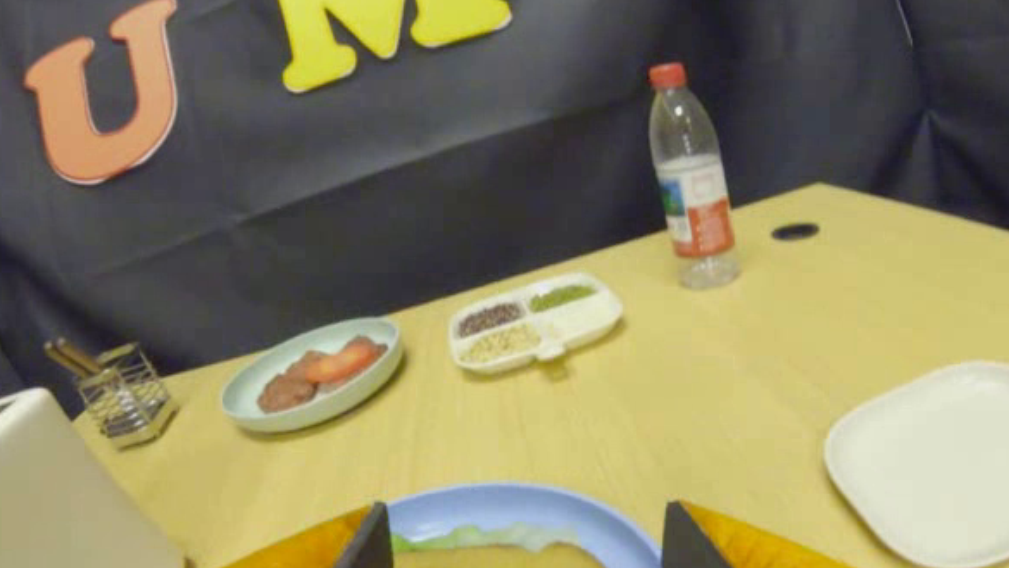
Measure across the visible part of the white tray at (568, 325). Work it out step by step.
Physical size ≈ 16.1 cm
Edges: (450, 351), (614, 297)
Apparent size = √((614 - 450)² + (351 - 297)²) = 173 px
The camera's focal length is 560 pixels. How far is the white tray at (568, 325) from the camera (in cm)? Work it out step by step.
Distance = focal length · physical size / apparent size = 560 · 16.1 / 173 = 52.1 cm
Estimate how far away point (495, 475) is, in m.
0.321
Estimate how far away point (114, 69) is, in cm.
61.6
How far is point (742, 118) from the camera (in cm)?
81.1
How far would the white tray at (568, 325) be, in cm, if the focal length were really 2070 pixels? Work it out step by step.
Distance = focal length · physical size / apparent size = 2070 · 16.1 / 173 = 192.6 cm
